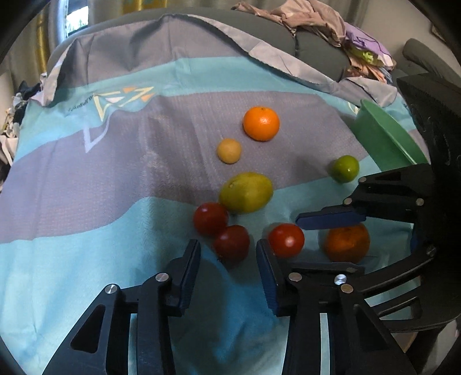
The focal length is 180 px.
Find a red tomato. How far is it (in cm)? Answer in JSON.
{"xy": [231, 244], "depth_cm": 11.8}
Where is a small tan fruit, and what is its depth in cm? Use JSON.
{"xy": [229, 151], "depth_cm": 17.4}
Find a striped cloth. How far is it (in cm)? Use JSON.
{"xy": [86, 178], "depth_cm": 14.7}
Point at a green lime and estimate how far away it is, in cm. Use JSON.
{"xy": [345, 168], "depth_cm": 17.9}
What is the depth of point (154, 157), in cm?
13.8
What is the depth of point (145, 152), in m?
0.14
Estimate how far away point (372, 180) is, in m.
0.11
